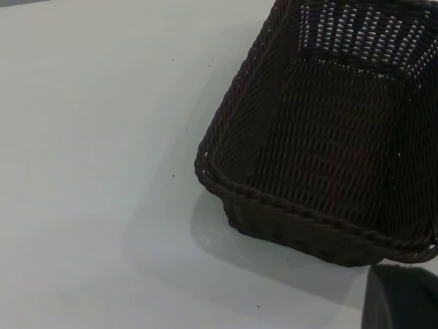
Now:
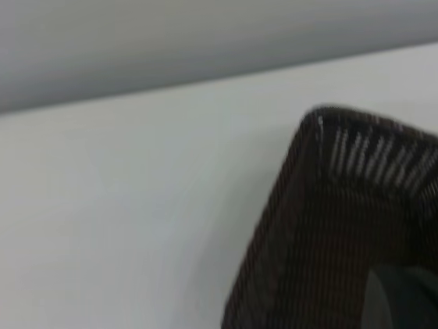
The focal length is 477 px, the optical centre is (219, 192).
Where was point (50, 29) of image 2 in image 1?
out of view
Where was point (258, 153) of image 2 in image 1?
[240, 36]
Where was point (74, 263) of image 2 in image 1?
[44, 138]
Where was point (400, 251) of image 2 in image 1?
[388, 121]
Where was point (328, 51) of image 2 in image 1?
out of view
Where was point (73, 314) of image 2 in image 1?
[43, 185]
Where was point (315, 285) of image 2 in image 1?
[299, 154]
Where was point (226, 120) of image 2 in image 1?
[206, 6]
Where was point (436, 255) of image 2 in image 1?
[426, 116]
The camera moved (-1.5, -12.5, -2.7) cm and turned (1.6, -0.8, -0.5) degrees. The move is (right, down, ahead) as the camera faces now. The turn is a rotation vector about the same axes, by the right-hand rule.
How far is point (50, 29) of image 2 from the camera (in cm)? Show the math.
Match in image 1: out of view, so can't triangulate
Depth ≈ 64.1 cm
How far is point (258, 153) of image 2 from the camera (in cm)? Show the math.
Match in image 1: (240, 36)
Lens distortion: small
Corrected for the turn = (240, 36) rotated by (-1.6, 0.8, 0.5) degrees = (248, 51)
Parallax in y = 51 - 153 = -102 px
Pixels from centre = 51 - 192 = -141 px
Depth = (focal length × move down - pixels from centre × move ahead) / parallax = (477 × (-12.5) - (-141) × (-2.7)) / (-102) = (-5962.5 - 380.7) / (-102) = -6343.2 / (-102) = 62.2 cm
